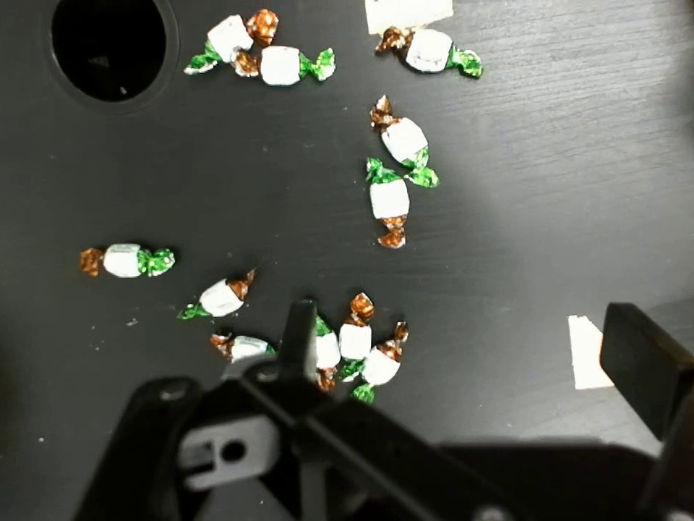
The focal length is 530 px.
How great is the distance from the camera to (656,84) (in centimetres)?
30.1

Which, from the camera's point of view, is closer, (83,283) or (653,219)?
(653,219)

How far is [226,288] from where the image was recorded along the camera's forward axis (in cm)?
33.4

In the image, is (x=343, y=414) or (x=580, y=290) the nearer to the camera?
(x=343, y=414)

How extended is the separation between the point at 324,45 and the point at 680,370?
0.261m

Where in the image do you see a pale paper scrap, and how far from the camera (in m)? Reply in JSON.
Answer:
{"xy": [587, 355], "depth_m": 0.334}

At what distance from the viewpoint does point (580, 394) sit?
13.38 inches

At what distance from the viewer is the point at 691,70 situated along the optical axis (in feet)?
0.977

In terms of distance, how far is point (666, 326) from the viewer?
1.079ft

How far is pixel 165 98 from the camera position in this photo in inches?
12.94

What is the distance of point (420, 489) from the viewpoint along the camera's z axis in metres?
0.074

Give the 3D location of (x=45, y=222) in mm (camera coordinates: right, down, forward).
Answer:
(-197, -25, 352)

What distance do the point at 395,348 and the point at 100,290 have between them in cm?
20.0

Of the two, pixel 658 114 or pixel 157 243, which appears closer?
pixel 658 114

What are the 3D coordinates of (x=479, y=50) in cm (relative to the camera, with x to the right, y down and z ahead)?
(7.7, -12.1, 30.5)

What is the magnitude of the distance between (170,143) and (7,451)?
0.843 feet

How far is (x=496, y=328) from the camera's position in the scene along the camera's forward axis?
0.336 metres

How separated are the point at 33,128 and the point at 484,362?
323mm
